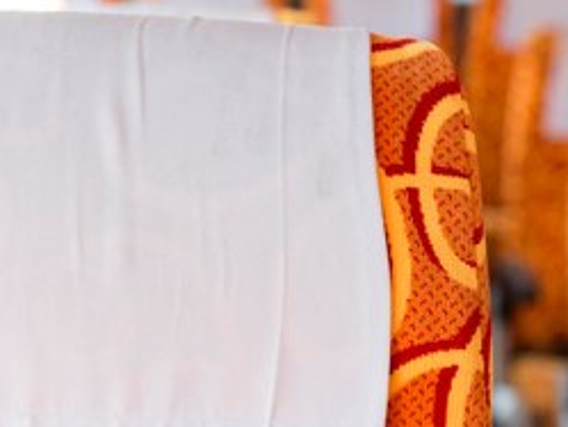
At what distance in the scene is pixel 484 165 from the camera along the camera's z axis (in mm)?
5067

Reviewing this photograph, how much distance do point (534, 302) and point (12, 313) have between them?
2.35 m

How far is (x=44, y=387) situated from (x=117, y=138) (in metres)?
0.14

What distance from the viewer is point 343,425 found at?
1.07m

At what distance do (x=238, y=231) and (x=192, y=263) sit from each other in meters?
0.03

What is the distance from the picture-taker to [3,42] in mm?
1092

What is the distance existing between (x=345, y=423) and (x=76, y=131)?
0.22m

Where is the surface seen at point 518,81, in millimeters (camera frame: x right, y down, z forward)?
(434, -244, 3639)

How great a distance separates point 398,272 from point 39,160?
0.67 ft

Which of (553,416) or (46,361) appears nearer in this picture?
(46,361)

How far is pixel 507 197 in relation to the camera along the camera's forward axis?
142 inches

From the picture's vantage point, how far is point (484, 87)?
559 cm

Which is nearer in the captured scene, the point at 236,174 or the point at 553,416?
the point at 236,174

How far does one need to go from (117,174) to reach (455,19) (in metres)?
6.46

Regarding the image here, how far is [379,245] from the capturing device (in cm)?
106

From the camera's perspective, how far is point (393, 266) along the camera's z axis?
1.07 metres

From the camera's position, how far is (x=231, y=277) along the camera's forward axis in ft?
3.49

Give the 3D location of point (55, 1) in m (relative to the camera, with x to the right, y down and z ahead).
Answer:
(-0.31, -0.29, 2.67)

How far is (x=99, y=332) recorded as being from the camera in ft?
3.47

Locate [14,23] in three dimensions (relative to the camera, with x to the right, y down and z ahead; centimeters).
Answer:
(-15, -11, 110)
